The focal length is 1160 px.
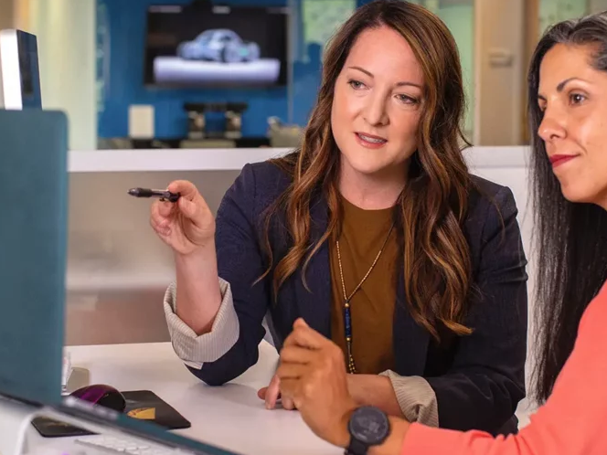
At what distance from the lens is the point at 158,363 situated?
7.07 ft

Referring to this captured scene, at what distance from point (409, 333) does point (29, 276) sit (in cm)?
102

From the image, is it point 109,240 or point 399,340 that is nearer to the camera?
point 399,340

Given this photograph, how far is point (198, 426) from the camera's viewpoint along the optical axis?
1742mm

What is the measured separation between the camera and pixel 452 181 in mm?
2063

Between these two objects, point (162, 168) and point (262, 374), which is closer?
point (262, 374)

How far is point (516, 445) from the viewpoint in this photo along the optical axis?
50.5 inches

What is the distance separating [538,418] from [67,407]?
1.68 feet

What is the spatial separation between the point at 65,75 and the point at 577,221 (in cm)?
953

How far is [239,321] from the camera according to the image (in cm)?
203

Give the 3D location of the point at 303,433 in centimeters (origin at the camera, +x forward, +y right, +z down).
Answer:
(168, 0, 30)

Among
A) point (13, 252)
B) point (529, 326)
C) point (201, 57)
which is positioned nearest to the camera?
point (13, 252)

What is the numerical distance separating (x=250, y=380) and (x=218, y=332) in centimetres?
17

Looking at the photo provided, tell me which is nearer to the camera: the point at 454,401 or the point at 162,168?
the point at 454,401

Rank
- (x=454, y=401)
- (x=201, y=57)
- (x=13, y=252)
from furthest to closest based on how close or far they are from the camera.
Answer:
(x=201, y=57), (x=454, y=401), (x=13, y=252)

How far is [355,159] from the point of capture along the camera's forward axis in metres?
2.00

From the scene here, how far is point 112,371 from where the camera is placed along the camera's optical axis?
2.09 meters

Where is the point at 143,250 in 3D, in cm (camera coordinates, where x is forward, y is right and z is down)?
(308, -42, 6)

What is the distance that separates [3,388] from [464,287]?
41.1 inches

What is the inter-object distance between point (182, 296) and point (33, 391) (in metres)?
0.80

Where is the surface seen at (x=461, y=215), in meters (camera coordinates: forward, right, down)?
(2.07, 0.28, -0.02)

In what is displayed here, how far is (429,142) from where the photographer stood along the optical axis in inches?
79.7

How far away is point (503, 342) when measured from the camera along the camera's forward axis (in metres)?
2.02
